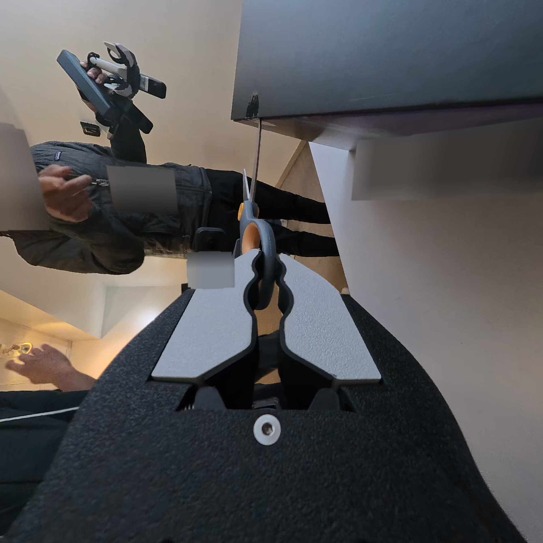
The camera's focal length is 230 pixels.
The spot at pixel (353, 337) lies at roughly 76 millimeters from the camera.
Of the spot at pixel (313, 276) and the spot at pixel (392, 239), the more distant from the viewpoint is the spot at pixel (392, 239).
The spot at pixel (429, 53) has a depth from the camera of 71 millimeters.
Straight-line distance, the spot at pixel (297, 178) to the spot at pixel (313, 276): 2159 millimeters.
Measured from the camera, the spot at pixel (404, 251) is 306 millimeters away.
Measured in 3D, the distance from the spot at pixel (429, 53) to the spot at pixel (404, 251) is 271 millimeters.
